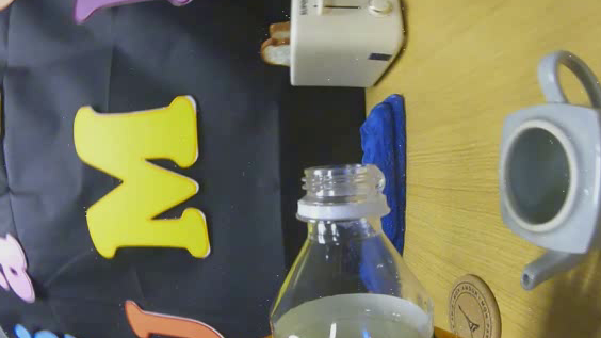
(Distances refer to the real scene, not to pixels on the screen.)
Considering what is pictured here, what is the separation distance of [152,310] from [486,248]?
0.730 meters

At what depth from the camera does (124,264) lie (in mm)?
668

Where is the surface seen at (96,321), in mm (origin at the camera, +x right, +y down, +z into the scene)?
(-562, 434, 702)

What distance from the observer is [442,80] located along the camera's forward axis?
1.077ft

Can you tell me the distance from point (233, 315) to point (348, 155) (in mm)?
450

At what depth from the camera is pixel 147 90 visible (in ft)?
2.030

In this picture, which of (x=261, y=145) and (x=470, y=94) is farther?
(x=261, y=145)

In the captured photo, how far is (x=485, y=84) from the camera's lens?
0.805ft

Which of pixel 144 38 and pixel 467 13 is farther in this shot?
pixel 144 38

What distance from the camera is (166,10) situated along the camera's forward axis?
596 millimetres

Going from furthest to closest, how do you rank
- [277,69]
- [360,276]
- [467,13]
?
[277,69] → [467,13] → [360,276]

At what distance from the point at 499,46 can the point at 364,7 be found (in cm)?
24.2

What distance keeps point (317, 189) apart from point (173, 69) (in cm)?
61.2

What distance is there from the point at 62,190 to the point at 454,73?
80.0 centimetres

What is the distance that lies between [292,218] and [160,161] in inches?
11.17

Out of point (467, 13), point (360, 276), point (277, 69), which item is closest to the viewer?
point (360, 276)

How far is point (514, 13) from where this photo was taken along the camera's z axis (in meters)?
0.185

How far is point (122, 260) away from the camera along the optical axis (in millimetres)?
666

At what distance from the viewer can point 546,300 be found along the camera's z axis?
0.161 meters

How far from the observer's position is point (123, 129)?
0.619 metres

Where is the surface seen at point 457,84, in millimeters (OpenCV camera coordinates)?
(148, -95, 295)

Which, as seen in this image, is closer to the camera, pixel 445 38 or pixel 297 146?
pixel 445 38

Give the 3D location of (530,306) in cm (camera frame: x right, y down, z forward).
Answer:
(15.6, 10.7, 17.7)
